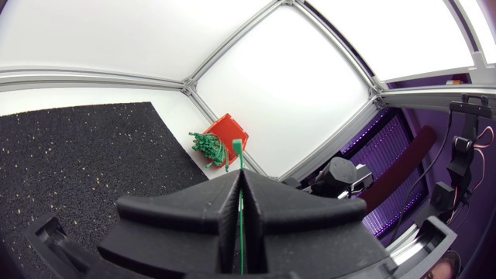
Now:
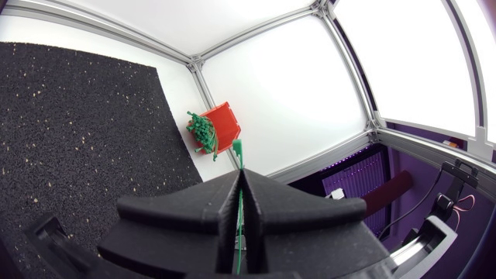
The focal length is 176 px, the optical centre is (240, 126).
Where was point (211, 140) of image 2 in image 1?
[220, 153]
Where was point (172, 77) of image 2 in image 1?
[169, 106]
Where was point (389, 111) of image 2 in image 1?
[387, 73]
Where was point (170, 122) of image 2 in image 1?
[176, 146]
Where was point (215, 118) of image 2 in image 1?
[219, 131]
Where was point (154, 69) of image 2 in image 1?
[149, 103]
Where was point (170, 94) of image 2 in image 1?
[171, 122]
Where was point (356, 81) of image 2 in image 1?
[346, 55]
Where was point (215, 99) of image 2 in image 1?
[217, 114]
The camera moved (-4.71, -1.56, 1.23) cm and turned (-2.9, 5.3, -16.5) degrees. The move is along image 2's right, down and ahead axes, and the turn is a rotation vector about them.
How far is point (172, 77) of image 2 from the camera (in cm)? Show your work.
Match in image 1: (169, 106)
Lens distortion: too large to triangulate
Depth ~ 63.3 cm
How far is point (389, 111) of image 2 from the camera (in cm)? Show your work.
Match in image 1: (387, 73)
Lens distortion: too large to triangulate
Depth ~ 58.7 cm
